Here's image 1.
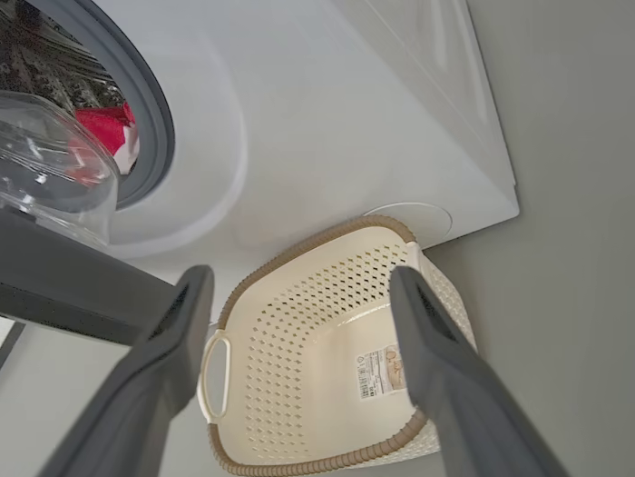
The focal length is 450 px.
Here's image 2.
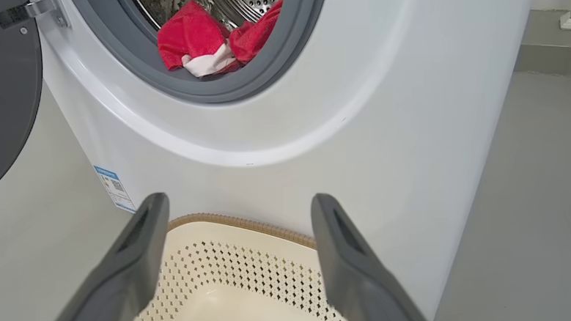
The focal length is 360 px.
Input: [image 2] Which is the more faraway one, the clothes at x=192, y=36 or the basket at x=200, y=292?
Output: the basket
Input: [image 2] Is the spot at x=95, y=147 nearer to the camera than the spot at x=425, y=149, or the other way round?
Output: the spot at x=425, y=149
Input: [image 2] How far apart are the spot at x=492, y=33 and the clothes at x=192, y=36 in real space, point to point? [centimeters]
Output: 32.8 centimeters
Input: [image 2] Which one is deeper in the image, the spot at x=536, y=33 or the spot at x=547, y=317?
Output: the spot at x=536, y=33
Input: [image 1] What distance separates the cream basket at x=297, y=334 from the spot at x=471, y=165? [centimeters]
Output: 33.6 centimeters
